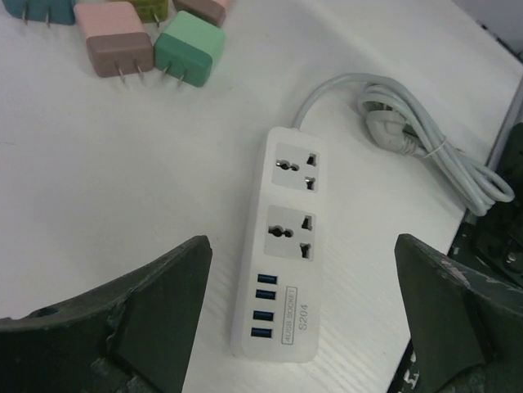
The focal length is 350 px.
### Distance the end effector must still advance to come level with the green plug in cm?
17.6

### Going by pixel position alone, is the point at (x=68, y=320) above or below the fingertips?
below

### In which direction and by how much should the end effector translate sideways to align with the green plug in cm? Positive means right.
-8.5

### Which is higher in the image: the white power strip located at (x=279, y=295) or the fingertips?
the fingertips

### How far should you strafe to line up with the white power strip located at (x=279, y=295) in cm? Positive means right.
-1.5

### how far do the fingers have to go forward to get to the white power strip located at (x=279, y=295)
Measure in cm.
1.1

